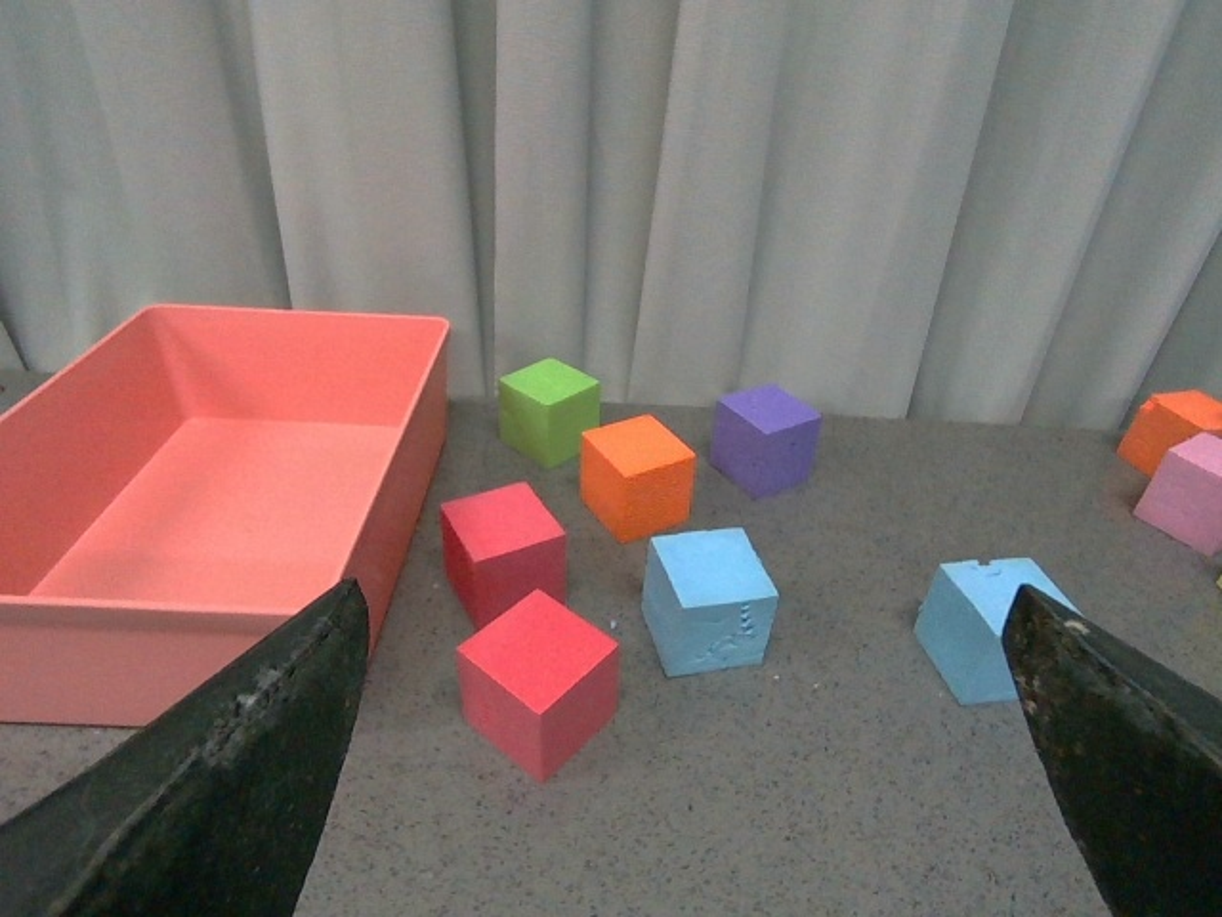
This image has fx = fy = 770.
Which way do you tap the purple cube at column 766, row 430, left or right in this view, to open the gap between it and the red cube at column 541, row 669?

Right.

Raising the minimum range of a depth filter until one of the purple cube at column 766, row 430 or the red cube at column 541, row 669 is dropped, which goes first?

The red cube.

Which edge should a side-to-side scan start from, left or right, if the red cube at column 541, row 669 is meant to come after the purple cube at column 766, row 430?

Right.

